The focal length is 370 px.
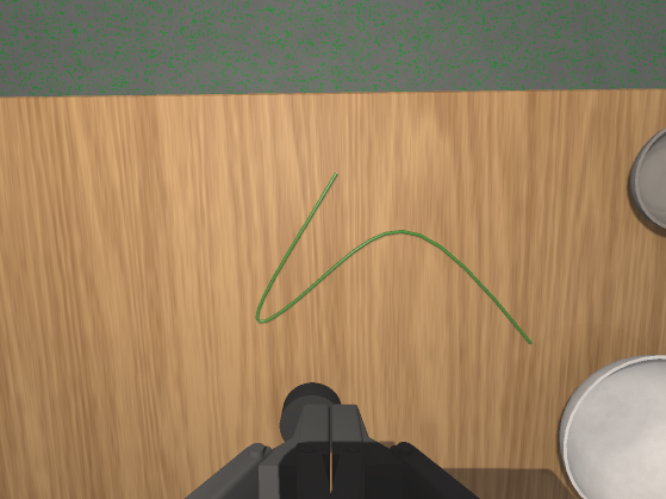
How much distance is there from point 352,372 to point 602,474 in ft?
0.90

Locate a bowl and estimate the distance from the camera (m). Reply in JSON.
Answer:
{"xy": [641, 437], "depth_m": 0.369}

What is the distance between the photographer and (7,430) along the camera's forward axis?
1.156 ft

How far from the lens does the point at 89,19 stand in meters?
0.91

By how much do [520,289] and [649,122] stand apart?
194mm

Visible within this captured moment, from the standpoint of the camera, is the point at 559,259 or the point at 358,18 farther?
the point at 358,18

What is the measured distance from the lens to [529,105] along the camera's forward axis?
1.119 feet

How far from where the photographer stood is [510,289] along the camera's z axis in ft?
1.17

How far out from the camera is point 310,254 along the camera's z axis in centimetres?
34.7

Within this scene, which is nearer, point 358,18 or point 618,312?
point 618,312

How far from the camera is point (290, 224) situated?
0.34 meters

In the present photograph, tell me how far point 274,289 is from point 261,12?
0.85 meters

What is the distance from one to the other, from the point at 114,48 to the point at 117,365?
35.15 inches

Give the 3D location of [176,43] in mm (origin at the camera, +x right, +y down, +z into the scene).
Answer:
(-385, -506, 922)

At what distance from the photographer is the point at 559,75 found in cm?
95.7

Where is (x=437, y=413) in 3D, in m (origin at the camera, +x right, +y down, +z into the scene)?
(0.106, 0.167, 0.364)

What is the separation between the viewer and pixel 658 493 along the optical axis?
349 mm
